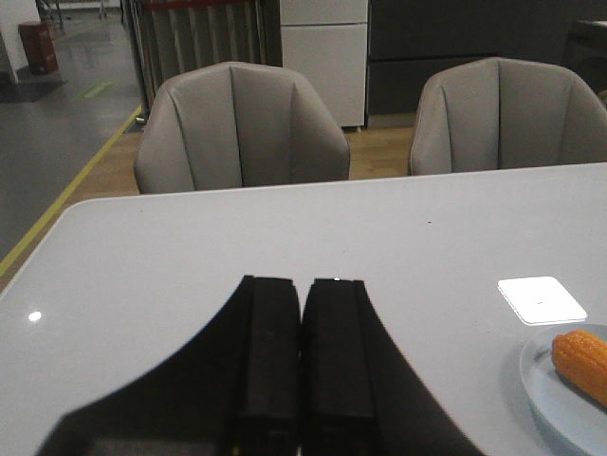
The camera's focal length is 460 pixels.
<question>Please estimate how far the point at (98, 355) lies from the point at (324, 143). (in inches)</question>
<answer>Approximately 27.0 inches.</answer>
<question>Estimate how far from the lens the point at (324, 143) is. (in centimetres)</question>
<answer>106.5 centimetres from the camera.</answer>
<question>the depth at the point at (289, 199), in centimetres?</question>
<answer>Estimated at 83.8 centimetres.</answer>
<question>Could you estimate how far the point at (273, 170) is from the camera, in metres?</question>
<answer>It's 1.141 metres away.</answer>
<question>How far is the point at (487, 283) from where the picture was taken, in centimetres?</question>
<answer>Somewhere near 60.7 centimetres.</answer>
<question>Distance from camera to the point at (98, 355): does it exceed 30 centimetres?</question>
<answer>yes</answer>
